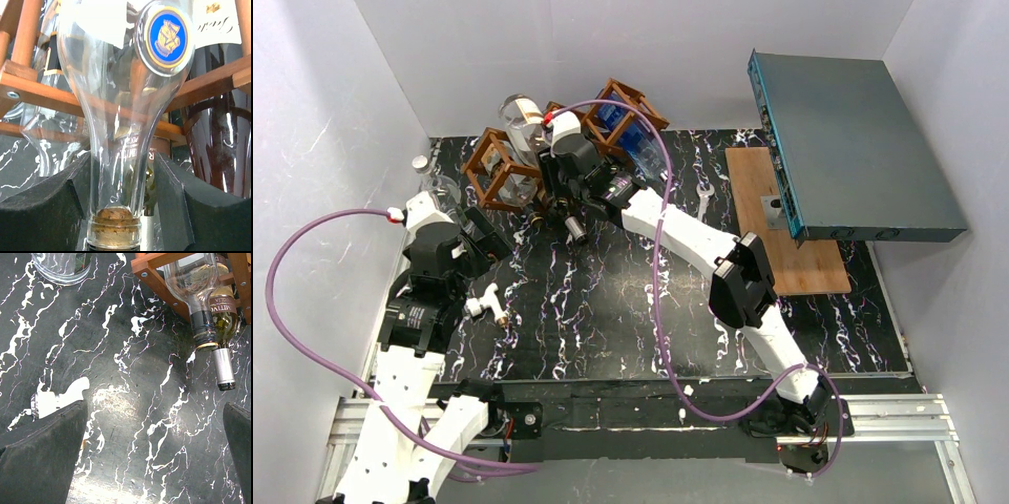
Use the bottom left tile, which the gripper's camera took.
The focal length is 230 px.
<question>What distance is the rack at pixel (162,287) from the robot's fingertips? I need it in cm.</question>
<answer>Approximately 21.1 centimeters.</answer>
